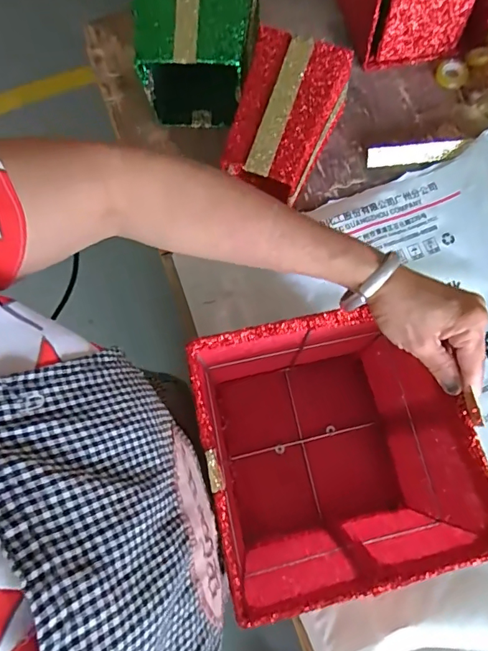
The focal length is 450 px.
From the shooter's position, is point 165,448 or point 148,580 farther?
point 165,448

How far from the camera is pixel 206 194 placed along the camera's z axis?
310mm

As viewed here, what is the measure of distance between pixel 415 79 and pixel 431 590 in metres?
0.744

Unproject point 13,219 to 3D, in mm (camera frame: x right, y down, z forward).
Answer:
(-115, -54, 235)

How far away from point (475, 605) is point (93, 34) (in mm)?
1016

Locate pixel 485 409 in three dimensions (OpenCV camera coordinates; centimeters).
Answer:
(32.5, 11.1, 57.9)

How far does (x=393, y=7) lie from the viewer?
0.630 m

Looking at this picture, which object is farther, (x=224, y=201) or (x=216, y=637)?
(x=224, y=201)

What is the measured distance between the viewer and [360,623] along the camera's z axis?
0.502 m

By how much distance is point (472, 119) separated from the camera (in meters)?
0.705

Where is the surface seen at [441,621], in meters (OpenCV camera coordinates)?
(0.222, 0.328, 0.491)

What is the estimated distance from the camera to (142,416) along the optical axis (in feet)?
0.807

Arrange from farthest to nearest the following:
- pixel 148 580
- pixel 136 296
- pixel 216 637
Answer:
pixel 136 296 > pixel 216 637 > pixel 148 580

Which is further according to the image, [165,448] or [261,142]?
[261,142]

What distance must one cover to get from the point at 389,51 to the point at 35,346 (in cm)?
74.7

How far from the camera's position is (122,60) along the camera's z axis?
76.4cm

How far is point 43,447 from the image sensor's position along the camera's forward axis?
0.650 feet

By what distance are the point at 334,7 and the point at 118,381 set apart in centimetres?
79.9

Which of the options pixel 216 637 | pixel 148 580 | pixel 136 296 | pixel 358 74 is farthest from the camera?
pixel 358 74

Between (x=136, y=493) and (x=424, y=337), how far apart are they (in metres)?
0.217

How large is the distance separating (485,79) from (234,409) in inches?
26.00

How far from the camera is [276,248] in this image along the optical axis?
32.1 cm

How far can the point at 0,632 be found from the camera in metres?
0.164
